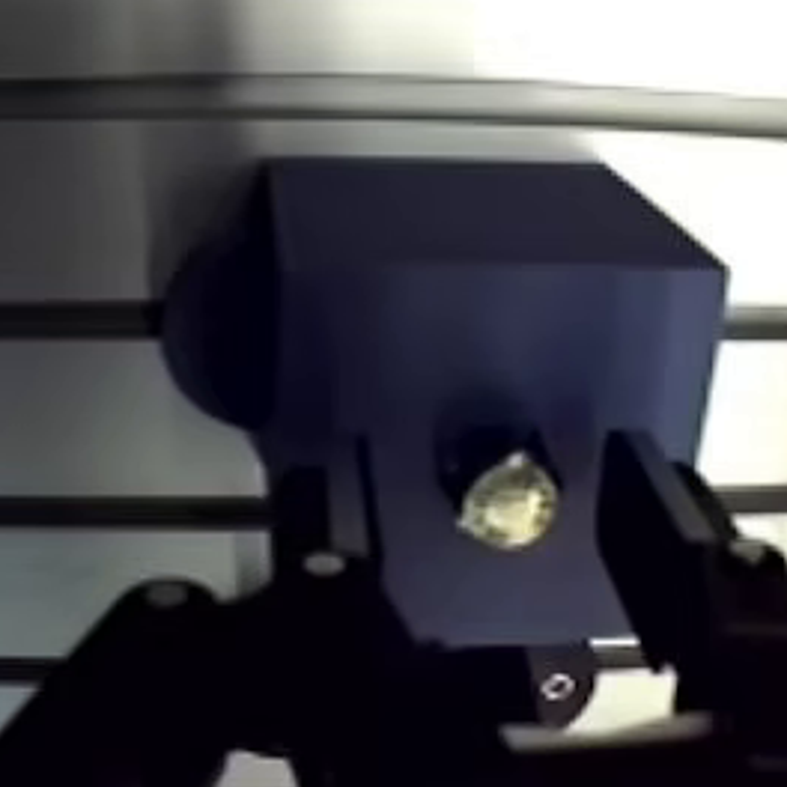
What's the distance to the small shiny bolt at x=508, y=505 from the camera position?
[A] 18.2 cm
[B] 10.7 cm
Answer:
A
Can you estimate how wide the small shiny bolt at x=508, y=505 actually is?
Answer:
1.5 cm.
